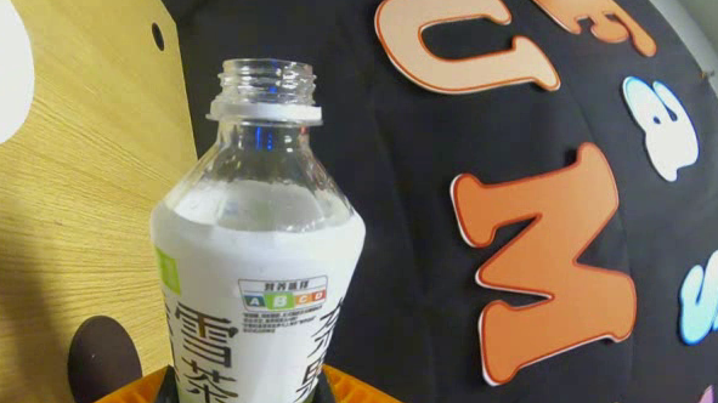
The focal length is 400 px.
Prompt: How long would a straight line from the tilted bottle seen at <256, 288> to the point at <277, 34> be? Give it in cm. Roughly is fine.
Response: That's roughly 64cm.

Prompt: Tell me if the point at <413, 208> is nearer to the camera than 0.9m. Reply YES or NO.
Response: YES

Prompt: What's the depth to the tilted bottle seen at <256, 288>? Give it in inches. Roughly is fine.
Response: Estimated at 3in.

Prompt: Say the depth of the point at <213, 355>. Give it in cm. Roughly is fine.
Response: Somewhere near 9cm.

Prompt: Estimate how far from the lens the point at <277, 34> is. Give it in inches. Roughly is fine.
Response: The depth is 24in.

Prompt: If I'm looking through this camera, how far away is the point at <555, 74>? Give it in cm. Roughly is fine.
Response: Somewhere near 63cm.

